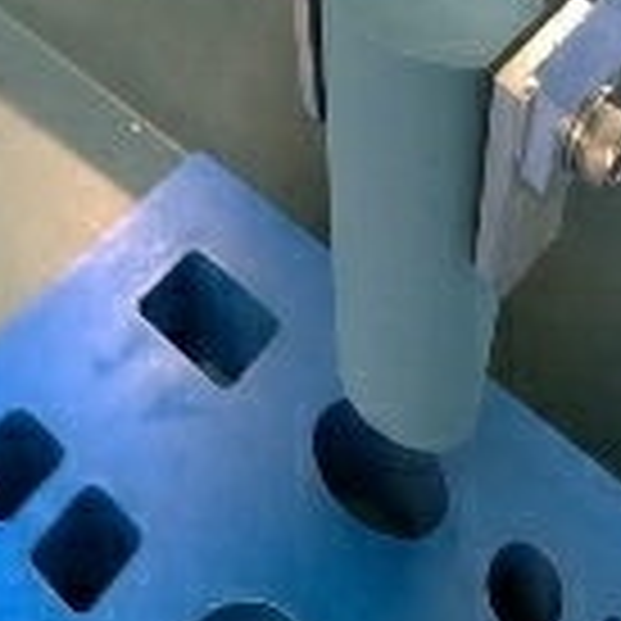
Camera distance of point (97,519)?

about 22.0cm

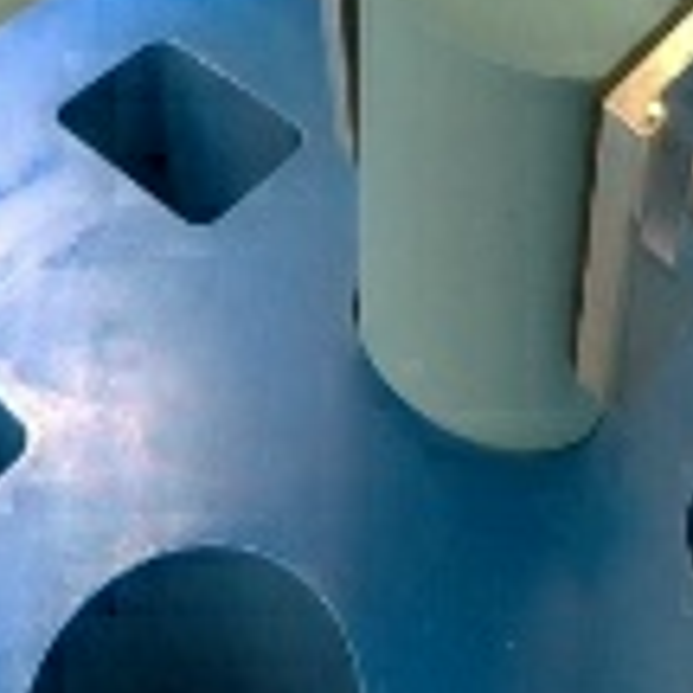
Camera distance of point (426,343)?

about 14.0cm

